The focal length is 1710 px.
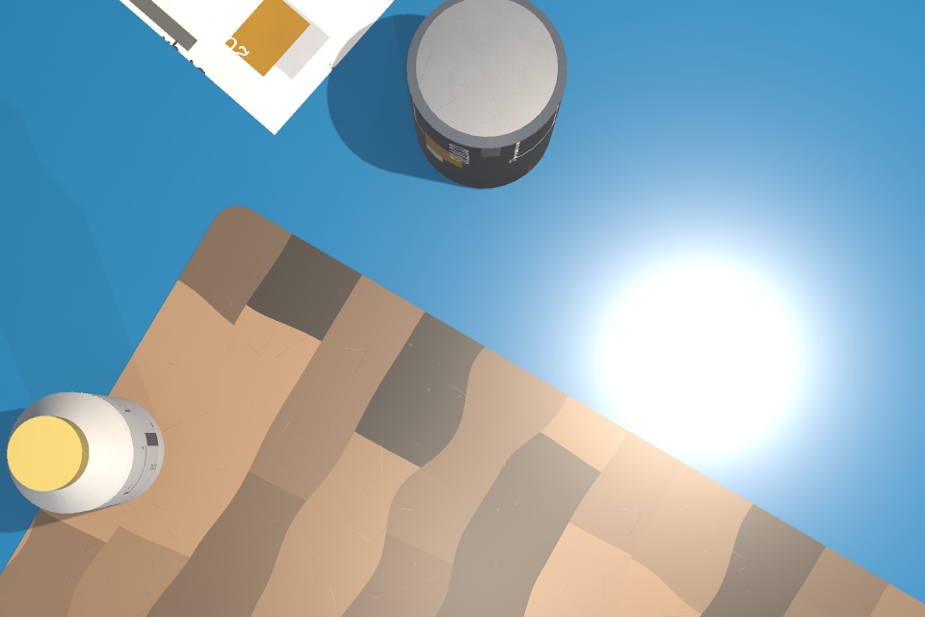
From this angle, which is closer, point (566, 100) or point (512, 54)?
point (512, 54)

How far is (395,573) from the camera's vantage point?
801 millimetres

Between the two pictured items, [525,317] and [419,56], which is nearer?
[419,56]

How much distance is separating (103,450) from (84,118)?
191 millimetres

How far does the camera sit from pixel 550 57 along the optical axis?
2.285 ft

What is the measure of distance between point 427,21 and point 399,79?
0.397ft

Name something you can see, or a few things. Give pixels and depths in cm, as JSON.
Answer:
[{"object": "bottle", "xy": [84, 451], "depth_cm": 68.4}]

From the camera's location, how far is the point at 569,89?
0.819 metres

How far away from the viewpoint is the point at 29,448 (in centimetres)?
68.0

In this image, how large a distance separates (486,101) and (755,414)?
217 mm

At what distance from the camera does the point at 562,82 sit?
0.698 metres

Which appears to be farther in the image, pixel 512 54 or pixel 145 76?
pixel 145 76

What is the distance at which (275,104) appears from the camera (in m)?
0.819

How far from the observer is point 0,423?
808 mm

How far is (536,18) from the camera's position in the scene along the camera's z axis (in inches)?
27.47

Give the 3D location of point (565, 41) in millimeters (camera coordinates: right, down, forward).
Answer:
(49, -128, 821)

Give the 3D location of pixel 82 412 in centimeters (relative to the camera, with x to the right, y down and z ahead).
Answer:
(-15.8, 4.3, 70.7)

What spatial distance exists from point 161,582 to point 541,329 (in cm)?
21.5
